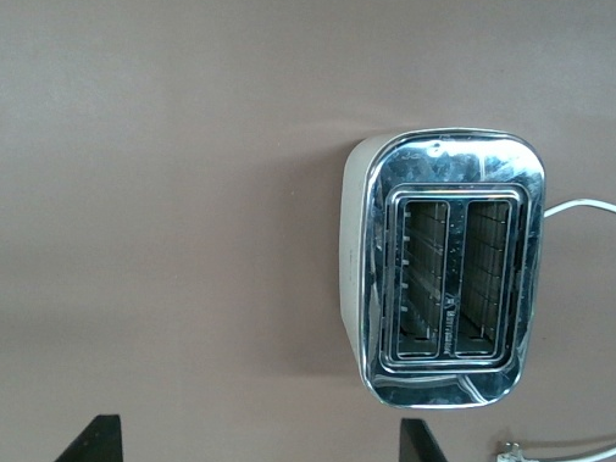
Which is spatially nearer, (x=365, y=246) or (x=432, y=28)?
(x=365, y=246)

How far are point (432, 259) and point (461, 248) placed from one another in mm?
34

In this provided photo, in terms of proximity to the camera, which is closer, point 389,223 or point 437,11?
point 389,223

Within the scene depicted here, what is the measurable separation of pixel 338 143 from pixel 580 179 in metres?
0.298

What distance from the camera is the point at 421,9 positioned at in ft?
1.769

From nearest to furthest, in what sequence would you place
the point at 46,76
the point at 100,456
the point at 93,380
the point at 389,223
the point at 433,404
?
the point at 100,456, the point at 389,223, the point at 433,404, the point at 46,76, the point at 93,380

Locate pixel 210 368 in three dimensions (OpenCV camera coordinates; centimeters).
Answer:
(-12.7, 17.9, 60.1)

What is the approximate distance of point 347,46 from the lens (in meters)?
0.542

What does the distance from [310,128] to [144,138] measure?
193 mm

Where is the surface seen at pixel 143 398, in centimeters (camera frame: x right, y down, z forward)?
(-21.7, 22.0, 60.4)

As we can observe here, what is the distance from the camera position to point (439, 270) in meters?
0.413

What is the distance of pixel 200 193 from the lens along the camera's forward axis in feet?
1.842

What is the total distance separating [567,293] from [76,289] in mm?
622

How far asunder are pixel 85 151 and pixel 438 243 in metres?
0.408

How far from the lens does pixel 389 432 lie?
629 millimetres

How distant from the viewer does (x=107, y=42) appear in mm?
528

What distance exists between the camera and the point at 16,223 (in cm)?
55.6

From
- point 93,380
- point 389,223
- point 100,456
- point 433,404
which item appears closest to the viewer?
point 100,456

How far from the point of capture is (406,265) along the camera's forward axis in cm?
49.2

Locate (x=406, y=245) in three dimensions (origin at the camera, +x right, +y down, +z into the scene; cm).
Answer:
(10.2, 1.6, 49.3)

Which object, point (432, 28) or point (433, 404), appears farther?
point (432, 28)

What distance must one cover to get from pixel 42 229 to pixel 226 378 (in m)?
0.293

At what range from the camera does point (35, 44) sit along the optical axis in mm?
524
